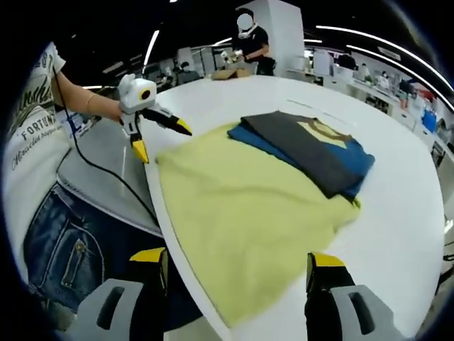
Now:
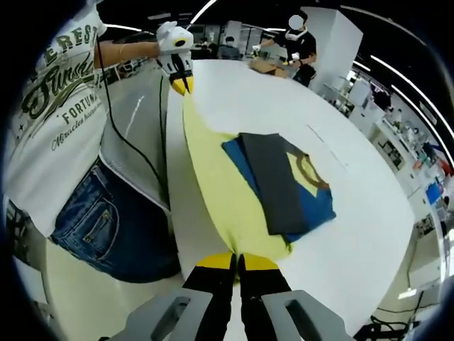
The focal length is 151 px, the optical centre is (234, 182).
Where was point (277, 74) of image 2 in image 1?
[240, 75]
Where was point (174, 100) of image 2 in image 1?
[149, 128]
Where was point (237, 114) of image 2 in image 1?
[215, 115]
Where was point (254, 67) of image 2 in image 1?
[216, 77]
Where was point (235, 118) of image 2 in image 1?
[214, 118]
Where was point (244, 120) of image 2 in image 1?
[225, 116]
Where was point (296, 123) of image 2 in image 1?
[278, 102]
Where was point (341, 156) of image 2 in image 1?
[336, 114]
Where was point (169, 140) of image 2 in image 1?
[151, 160]
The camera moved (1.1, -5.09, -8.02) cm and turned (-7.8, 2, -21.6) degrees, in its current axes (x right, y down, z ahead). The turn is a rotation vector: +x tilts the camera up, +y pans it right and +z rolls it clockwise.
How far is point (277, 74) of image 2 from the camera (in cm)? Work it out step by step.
Match in image 1: (240, 75)
Lens distortion: too large to triangulate
Depth: about 107.6 cm
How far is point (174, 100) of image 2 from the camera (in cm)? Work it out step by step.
Match in image 1: (149, 128)
Lens distortion: too large to triangulate
Depth: about 54.3 cm
